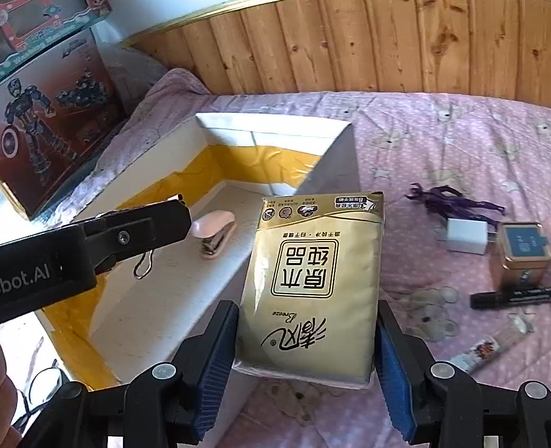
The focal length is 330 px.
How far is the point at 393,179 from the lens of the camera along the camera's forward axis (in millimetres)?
400

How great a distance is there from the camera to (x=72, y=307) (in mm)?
321

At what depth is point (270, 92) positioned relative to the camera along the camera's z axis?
726mm

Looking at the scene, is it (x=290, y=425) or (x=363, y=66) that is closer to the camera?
(x=290, y=425)

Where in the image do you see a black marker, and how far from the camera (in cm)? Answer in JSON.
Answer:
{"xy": [533, 294], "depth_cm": 22.4}

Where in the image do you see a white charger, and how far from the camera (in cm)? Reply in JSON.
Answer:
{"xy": [466, 235], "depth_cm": 28.7}

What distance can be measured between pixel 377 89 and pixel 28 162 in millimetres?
824

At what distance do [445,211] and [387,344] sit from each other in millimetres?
289

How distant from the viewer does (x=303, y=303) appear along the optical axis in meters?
0.110

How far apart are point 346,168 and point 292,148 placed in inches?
3.20

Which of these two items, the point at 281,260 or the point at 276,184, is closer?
the point at 281,260

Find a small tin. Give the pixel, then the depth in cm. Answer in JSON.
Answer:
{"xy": [522, 256], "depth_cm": 21.8}

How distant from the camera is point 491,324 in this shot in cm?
23.3

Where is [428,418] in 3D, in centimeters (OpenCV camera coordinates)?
(3.5, 4.6, 6.2)

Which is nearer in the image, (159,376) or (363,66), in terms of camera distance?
(159,376)

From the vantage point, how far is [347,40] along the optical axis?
550 mm

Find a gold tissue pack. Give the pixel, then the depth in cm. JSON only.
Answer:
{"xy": [319, 283], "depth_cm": 11.2}

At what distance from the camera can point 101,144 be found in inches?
32.61

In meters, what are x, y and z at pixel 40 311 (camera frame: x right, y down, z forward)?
(-0.230, 0.084, 0.253)

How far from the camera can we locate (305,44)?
1.959 ft

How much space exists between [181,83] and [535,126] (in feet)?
2.607

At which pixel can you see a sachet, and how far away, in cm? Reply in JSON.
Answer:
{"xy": [490, 350], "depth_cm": 21.1}
